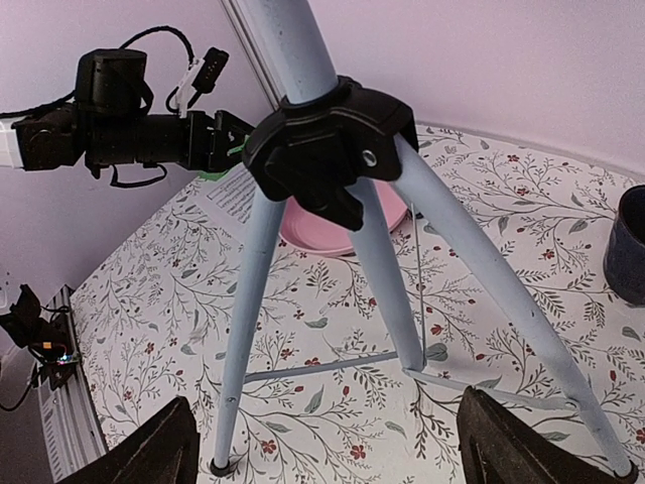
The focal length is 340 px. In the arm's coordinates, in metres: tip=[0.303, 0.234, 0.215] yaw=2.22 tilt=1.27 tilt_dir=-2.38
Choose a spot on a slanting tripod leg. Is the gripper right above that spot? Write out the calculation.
Slanting tripod leg: pixel (419, 184)
Going straight down, the gripper lands at: (412, 478)
Error right in the picture ≈ 0.042 m
Error up in the picture ≈ 0.059 m
Picture right, in the arm's axes = (cos(yaw), sin(yaw)) = (cos(2.22), sin(2.22)) = (-0.605, 0.797)
Picture up, in the arm's axes = (-sin(yaw), cos(yaw)) = (-0.797, -0.605)
Move = error right * picture right + error up * picture up = 0.042 * (-0.605, 0.797) + 0.059 * (-0.797, -0.605) = (-0.072, -0.002) m
Goal = tip + move = (0.303, 0.234) + (-0.072, -0.002) = (0.231, 0.232) m
Distance to move = sqrt((-0.072)^2 + (-0.002)^2) = 0.072 m
Lined up (within 0.02 m)? 0.072 >= 0.02, so no
